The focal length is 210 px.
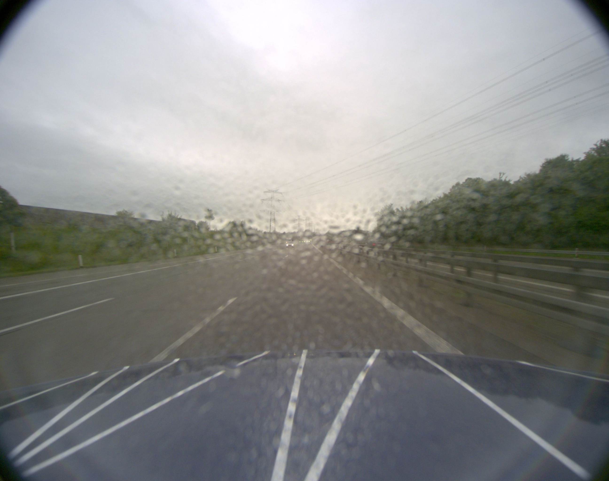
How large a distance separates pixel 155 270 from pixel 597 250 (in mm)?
45049

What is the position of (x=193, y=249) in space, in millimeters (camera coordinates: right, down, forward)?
(-18661, 1098, 35535)

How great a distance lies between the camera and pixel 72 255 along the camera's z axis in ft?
65.5

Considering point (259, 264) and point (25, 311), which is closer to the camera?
point (25, 311)

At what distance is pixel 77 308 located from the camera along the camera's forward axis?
593 cm

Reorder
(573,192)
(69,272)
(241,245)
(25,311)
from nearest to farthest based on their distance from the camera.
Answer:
(25,311), (69,272), (573,192), (241,245)

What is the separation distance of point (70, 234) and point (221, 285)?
24985 mm

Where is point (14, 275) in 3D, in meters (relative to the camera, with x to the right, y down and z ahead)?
(-18.36, 2.06, 13.49)

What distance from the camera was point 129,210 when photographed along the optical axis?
159ft

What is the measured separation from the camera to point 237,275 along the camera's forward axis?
11.0 m

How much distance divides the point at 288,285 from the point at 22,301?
8.58 meters

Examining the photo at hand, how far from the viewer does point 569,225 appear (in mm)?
26255

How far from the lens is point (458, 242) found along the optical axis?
44.2 meters

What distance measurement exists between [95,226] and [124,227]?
10.6ft

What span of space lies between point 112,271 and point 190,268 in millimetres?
5440

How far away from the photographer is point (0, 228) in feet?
51.0

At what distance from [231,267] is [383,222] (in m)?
69.4

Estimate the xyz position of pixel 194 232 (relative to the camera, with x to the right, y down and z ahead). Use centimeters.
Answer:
(-2272, -214, 4353)

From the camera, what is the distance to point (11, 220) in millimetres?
15967

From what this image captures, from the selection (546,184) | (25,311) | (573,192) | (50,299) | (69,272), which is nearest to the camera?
(25,311)

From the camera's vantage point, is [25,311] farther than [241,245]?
No

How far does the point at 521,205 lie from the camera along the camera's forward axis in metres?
36.3
